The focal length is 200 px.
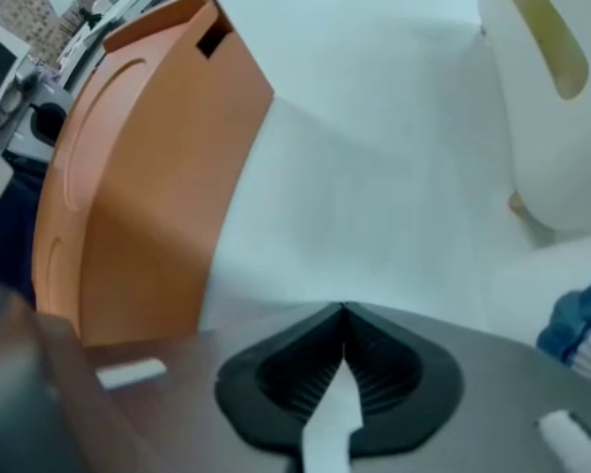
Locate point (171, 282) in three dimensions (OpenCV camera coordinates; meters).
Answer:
(-0.073, 0.028, 0.116)

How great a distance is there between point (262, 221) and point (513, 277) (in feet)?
0.531

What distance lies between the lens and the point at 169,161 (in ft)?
0.293

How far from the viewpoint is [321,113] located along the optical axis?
0.120 meters

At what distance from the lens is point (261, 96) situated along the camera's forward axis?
12.0 cm

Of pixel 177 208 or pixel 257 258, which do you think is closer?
pixel 177 208

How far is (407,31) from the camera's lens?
9.7 cm

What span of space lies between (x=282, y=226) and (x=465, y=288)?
11.5cm

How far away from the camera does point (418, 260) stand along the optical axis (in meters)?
0.099

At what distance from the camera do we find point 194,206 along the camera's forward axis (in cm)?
11.4

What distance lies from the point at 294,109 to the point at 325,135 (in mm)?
32

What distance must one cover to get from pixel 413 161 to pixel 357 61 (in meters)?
0.090

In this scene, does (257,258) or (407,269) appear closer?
(407,269)

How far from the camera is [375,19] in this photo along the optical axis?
0.346 ft

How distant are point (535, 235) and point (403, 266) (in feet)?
0.302

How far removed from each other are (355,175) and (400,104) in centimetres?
5.9

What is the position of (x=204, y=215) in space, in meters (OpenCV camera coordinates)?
(-0.055, -0.012, 0.124)

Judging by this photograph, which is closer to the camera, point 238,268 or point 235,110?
point 235,110

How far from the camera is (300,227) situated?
0.123 m

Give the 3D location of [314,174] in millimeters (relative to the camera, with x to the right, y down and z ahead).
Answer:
(11, -38, 120)

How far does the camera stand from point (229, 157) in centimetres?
12.2
